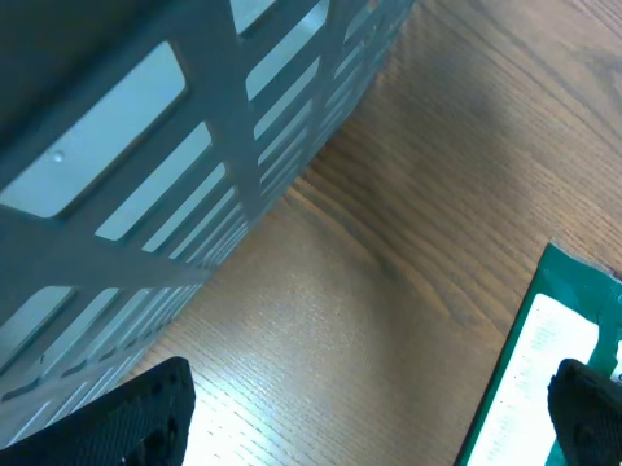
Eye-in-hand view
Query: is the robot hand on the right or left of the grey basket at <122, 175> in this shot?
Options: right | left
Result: right
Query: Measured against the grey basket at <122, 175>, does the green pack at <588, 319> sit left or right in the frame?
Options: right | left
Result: right
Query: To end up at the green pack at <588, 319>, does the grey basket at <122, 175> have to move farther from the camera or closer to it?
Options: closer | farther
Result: farther
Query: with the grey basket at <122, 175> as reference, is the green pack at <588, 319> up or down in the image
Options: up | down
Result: down
